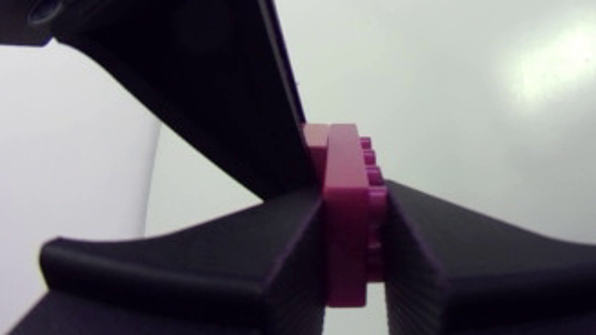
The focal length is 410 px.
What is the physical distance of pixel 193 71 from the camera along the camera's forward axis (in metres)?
0.095

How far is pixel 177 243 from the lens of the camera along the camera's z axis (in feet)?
0.229

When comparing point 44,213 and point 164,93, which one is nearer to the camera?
point 164,93

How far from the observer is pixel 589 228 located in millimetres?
170

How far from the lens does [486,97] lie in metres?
0.240

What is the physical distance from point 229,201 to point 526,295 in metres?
0.439

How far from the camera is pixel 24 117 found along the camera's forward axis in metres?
0.629

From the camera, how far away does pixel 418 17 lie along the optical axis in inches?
11.95

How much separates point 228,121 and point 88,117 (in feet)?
2.403

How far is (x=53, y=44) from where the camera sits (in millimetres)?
693

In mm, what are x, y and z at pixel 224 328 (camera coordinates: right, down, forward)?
(-10, 22, 53)

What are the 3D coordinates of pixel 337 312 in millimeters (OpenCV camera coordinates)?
(26, 111, 301)

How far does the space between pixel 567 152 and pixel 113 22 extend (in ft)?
0.709

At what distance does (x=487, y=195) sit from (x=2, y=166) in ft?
2.357

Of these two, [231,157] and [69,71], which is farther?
[69,71]

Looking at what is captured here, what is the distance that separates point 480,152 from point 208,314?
22.2 cm

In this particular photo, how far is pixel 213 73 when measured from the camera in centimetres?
9.6

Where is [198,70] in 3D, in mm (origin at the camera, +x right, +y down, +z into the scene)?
(-24, -22, 95)

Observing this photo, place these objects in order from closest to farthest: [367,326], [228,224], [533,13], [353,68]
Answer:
[228,224]
[533,13]
[367,326]
[353,68]

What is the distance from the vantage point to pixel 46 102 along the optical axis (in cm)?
66.5

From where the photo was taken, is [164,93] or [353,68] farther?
[353,68]

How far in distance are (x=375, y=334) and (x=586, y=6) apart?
0.826 feet

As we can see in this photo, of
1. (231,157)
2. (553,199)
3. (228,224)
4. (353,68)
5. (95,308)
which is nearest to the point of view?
(95,308)
